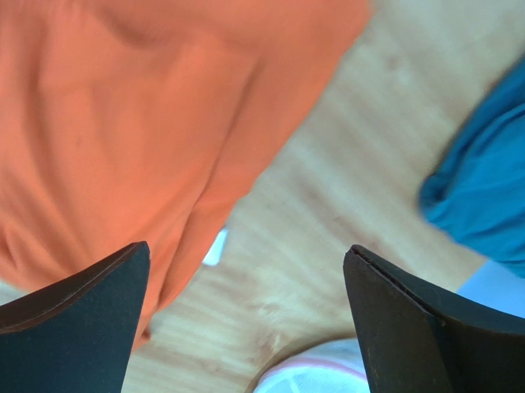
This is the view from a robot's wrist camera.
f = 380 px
Question: Project the fingertip-to-round white-and-pink disc at 315,387 vector onto the approach axis: how long is it?
Answer: approximately 0.012 meters

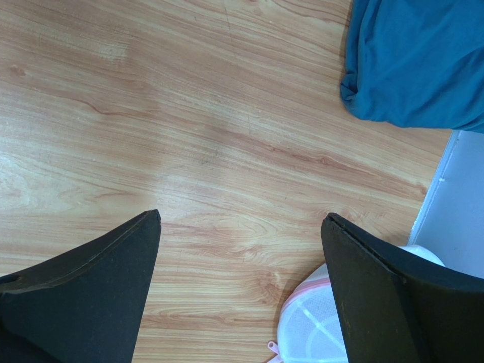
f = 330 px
Question: Project the fingertip-to-blue t-shirt at 452,61 vector onto the approach axis: how long is it?
Answer: approximately 0.194 meters

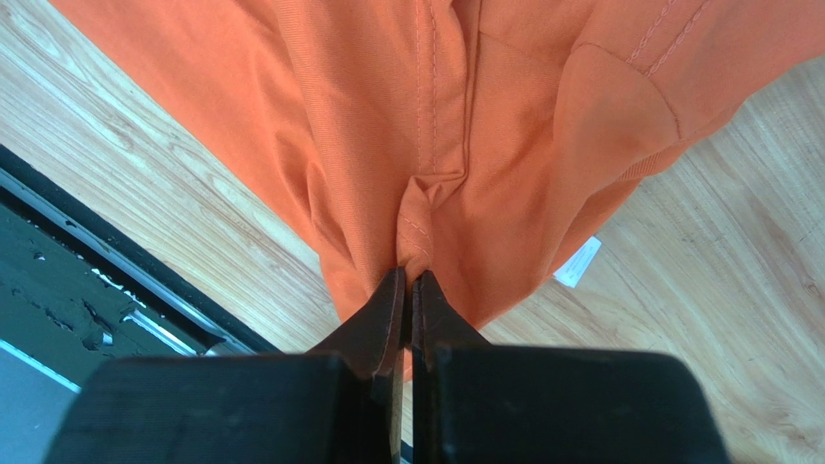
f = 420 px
Question: Project the fingertip-to-orange t-shirt at 387,96 vector onto the approach axis: how long is it?
Answer: approximately 0.066 meters

